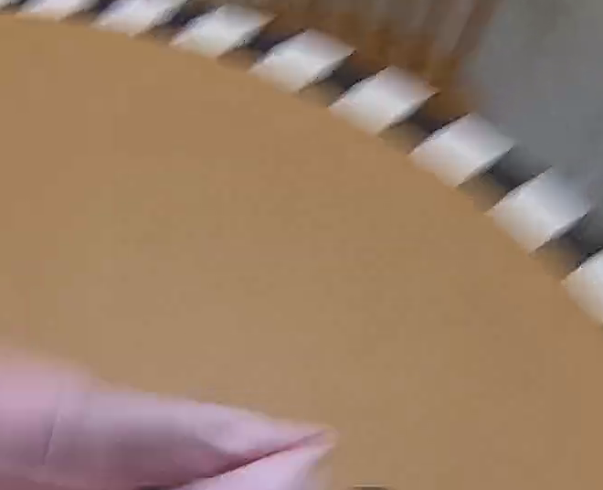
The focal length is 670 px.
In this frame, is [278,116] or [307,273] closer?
[307,273]

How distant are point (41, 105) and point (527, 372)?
0.236 m

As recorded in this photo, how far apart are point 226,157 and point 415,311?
10.2cm

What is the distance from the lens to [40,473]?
153 millimetres

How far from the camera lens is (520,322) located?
0.860 feet

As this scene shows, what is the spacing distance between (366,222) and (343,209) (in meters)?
0.011

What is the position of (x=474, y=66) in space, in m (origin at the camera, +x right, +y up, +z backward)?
(0.268, 0.284, -1.035)

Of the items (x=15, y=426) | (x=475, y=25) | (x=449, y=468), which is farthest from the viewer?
(x=475, y=25)

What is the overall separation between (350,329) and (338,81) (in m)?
0.142

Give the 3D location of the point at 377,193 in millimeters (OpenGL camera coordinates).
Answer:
(32, 22, -290)

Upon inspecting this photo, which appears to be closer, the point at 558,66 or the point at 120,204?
the point at 120,204

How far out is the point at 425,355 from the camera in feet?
0.806

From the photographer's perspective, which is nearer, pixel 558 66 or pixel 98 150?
pixel 98 150

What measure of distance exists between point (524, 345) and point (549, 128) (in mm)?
921

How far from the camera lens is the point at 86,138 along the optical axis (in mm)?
286

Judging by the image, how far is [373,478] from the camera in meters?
0.213

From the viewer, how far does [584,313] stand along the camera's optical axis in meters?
0.271

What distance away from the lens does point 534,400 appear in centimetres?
24.1

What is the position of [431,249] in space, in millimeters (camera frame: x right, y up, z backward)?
(52, -1, -277)

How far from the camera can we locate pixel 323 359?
237mm

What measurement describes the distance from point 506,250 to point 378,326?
7.3 cm

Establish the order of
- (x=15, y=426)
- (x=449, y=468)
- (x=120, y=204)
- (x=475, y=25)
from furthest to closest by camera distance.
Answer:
(x=475, y=25) → (x=120, y=204) → (x=449, y=468) → (x=15, y=426)

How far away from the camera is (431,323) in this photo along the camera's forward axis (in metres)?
0.254
